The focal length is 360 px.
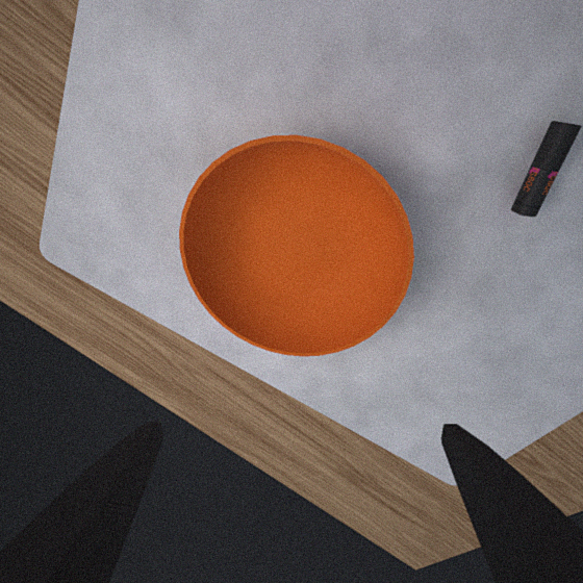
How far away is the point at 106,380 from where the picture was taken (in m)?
1.34

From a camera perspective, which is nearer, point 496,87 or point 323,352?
point 496,87

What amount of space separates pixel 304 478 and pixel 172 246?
28.5 cm

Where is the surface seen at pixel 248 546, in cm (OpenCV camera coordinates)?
(-20.9, 123.3, 173.8)

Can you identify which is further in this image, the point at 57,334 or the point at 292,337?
the point at 57,334

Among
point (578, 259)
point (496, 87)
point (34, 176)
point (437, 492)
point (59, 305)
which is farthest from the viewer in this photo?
point (437, 492)

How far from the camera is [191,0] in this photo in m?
0.20

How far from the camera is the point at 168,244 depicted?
0.28m

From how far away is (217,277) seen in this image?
0.26 metres

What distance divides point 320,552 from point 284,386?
1.72 m

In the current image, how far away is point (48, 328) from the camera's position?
35.4 cm

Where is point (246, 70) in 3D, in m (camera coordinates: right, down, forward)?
(-0.027, -0.132, 0.214)

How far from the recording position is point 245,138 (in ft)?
0.76

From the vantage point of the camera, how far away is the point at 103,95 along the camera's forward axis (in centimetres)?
23.6

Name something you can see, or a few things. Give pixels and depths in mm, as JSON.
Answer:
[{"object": "bowl", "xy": [296, 246], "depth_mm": 258}, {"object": "battery", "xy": [545, 168], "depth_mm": 198}]

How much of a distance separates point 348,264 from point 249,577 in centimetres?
225.2

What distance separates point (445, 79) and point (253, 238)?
15.1 centimetres

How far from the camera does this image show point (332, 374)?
12.33 inches
